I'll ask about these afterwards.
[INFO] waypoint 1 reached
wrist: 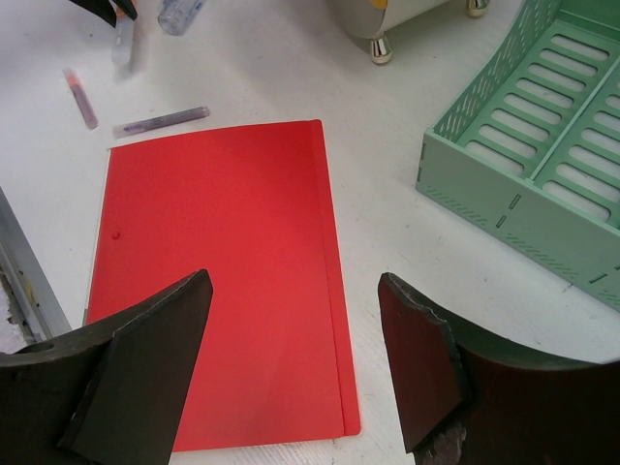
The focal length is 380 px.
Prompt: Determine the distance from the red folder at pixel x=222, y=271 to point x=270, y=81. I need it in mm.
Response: 241 mm.

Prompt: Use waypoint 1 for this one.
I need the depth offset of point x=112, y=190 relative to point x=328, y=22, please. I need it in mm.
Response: -66 mm.

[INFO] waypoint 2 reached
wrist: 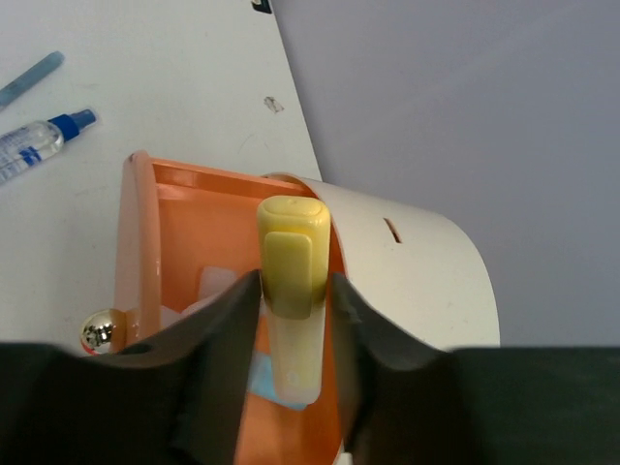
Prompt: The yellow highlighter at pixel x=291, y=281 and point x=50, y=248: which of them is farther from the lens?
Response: Point x=50, y=248.

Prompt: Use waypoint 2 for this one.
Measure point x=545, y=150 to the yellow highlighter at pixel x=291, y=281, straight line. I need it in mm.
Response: 329 mm.

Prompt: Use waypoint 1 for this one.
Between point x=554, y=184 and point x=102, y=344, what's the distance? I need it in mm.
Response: 384 mm.

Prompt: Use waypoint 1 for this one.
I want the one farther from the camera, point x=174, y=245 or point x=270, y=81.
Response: Point x=270, y=81.

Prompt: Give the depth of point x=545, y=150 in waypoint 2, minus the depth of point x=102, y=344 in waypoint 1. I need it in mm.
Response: 276 mm.

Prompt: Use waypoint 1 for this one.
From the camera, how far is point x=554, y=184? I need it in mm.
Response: 344 mm.

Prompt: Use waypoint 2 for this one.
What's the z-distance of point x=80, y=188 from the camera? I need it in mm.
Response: 367 mm.

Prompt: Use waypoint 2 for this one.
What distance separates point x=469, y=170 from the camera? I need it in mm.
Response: 413 mm.

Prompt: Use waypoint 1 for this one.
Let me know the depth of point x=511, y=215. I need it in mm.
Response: 294 mm.

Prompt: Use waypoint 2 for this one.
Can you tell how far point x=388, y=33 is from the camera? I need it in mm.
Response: 456 mm.

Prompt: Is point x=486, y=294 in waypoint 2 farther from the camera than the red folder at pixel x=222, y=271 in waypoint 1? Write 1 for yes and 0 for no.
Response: 0

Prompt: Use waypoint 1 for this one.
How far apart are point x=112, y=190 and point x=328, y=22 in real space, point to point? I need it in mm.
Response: 333 mm.

